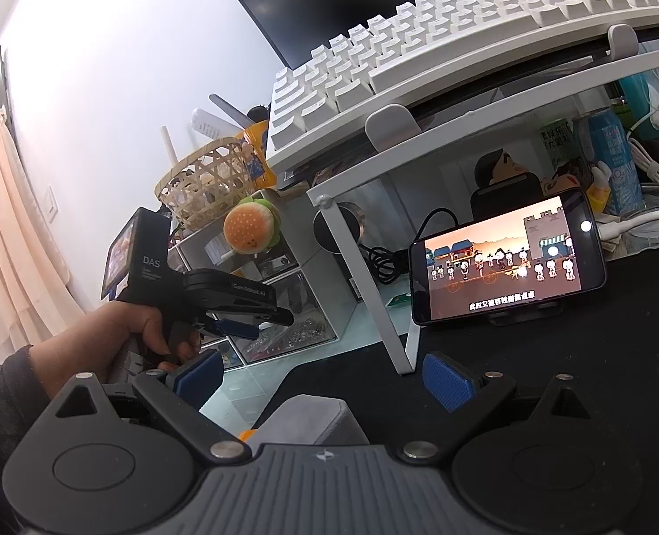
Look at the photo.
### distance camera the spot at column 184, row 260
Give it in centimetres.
39.4

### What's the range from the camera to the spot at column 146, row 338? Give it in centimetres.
21.6

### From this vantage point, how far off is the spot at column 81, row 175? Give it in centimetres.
61.9

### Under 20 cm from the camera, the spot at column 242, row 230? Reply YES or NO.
NO.

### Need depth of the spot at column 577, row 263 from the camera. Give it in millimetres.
180

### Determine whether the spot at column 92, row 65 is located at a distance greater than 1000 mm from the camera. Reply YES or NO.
NO.

